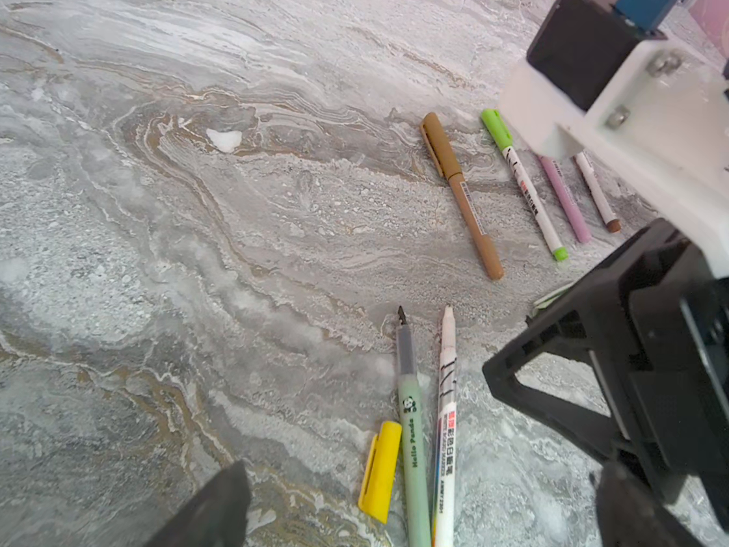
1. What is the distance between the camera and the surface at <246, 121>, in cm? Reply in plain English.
The distance from the camera to the surface at <246, 121> is 30.5 centimeters.
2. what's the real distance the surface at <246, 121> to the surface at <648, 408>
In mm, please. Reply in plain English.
The surface at <648, 408> lies at a distance from the surface at <246, 121> of about 280 millimeters.
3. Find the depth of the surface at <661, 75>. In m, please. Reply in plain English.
Seen from the camera, the surface at <661, 75> lies at a depth of 0.119 meters.
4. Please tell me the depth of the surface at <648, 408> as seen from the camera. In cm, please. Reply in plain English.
In camera coordinates, the surface at <648, 408> has a depth of 11.4 centimeters.
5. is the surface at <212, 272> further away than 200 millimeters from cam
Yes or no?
yes
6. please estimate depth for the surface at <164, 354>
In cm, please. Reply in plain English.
The z-distance from the camera to the surface at <164, 354> is 23.4 centimeters.
